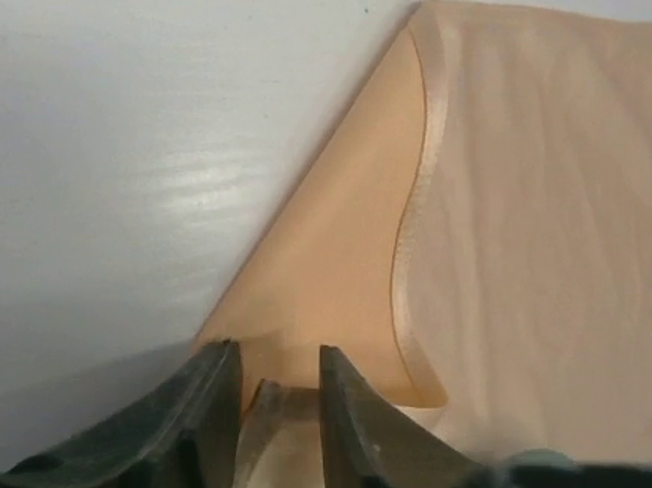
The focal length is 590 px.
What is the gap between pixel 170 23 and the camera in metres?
0.14

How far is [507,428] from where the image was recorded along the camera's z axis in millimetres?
241

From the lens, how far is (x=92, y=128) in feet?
0.40

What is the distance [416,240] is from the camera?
198 millimetres

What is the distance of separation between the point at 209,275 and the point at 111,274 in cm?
2.5

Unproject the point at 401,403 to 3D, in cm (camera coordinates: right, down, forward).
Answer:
(2.5, 5.3, 19.2)

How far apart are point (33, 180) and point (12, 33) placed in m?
0.03

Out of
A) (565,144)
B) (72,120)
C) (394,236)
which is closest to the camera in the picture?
(72,120)

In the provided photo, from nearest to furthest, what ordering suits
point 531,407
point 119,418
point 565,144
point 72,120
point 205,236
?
point 119,418 < point 72,120 < point 205,236 < point 531,407 < point 565,144

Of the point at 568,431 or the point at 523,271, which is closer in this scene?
the point at 523,271

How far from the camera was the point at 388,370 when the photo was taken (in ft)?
0.61

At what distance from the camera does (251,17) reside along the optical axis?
0.15 metres

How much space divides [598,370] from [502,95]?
0.16 meters

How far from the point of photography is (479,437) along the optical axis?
22.6 centimetres

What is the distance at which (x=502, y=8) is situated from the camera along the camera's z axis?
0.780 ft

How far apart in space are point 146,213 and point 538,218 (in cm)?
18.6

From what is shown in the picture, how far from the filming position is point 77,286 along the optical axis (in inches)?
4.66

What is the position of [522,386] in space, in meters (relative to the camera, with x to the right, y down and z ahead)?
(0.083, 0.061, 0.251)

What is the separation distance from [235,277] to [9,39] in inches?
2.76

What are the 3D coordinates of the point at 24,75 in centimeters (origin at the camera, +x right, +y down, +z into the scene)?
(-5.8, -3.3, 11.3)

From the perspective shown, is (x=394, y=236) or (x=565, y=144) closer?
(x=394, y=236)

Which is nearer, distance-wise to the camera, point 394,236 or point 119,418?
point 119,418

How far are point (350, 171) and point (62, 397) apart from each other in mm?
100
